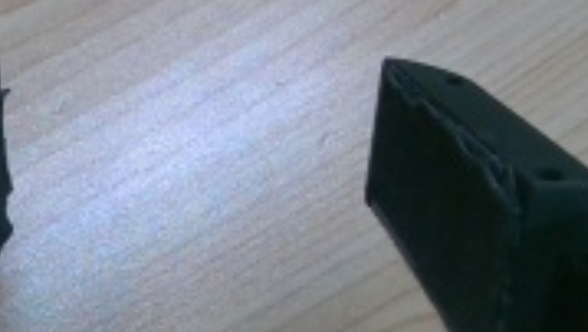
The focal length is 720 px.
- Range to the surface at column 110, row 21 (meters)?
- 0.147 meters
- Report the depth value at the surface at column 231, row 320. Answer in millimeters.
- 129 millimeters
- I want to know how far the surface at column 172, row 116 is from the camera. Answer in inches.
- 5.6 inches
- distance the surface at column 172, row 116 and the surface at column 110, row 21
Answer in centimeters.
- 2.6 centimeters
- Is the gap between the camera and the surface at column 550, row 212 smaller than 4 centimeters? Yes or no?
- No
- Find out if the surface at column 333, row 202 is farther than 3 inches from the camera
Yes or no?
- Yes
